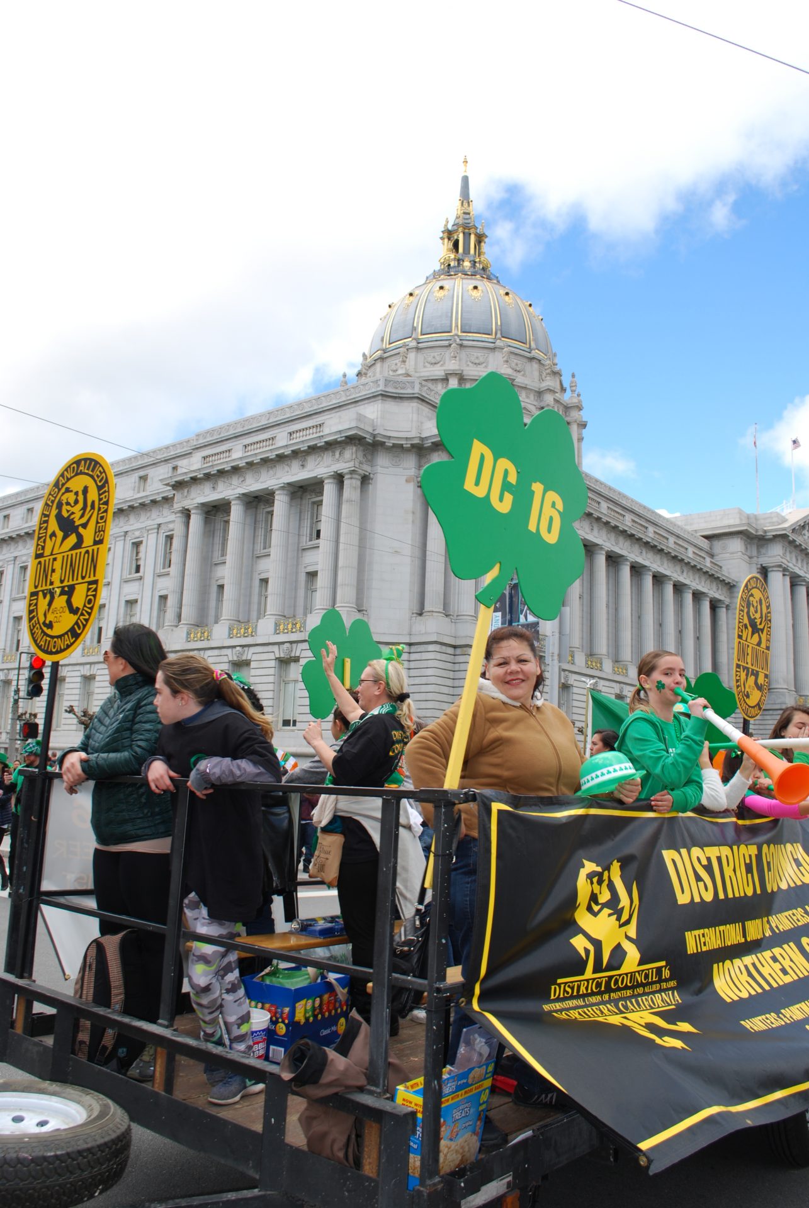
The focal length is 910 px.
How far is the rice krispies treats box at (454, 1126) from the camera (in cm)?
254.3
